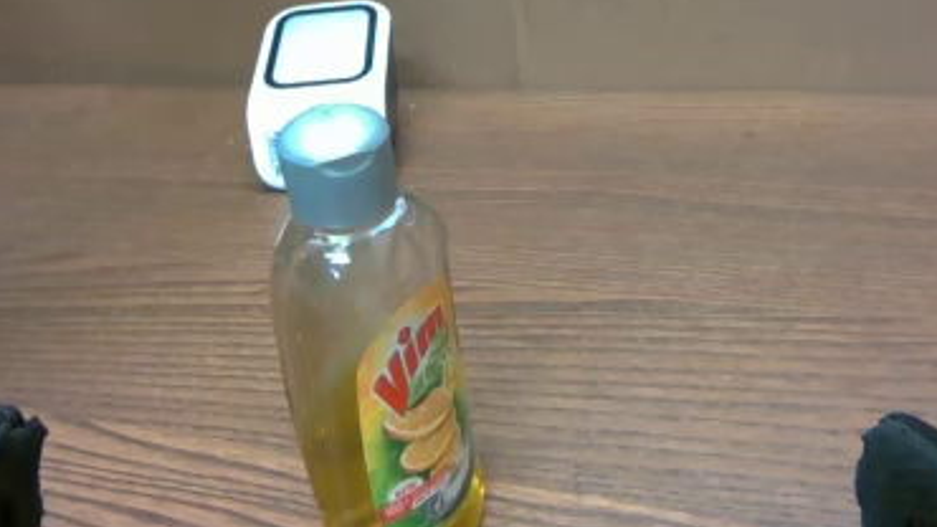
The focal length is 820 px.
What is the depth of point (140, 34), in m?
0.732
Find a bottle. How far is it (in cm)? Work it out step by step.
Location: (365, 333)
Opposite edges: (282, 363), (458, 336)
Span in the image = √((458 − 282)² + (363 − 336)²) = 178 px
Actual span ≈ 5.2 cm
Distance from the camera = focal length × actual span / span in the image = 820 × 5.2 / 178 = 24.0 cm
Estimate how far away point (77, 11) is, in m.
0.740
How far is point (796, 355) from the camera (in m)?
0.354
